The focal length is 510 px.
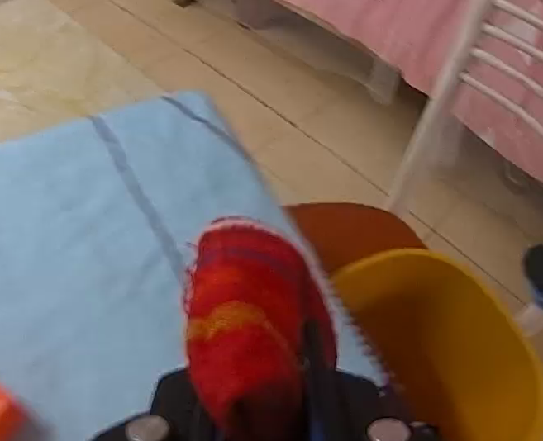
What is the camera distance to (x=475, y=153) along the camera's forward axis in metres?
1.498

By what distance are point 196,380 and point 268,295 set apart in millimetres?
24

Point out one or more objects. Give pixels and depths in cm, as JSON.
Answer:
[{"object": "red knitted wad", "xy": [253, 346], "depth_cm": 8.9}, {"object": "yellow bin", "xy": [488, 356], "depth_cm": 44.3}]

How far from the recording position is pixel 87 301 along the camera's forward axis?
263 mm

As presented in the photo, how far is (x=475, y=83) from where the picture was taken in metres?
0.581

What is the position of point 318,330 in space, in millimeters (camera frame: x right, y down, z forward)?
(10, 24, 108)

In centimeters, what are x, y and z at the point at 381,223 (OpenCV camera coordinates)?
(16.6, 0.4, 75.8)

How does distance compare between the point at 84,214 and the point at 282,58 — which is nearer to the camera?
the point at 84,214

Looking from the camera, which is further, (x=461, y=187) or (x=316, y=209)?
(x=461, y=187)

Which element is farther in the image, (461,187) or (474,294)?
(461,187)

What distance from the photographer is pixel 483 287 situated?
0.427m

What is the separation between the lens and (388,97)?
1.396 m

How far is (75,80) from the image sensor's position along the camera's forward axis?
4.899ft

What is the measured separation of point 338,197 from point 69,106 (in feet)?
2.743

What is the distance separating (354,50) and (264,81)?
32.2cm

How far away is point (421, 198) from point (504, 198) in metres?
0.283

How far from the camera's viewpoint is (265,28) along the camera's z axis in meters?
1.730

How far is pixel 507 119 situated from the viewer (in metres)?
1.174
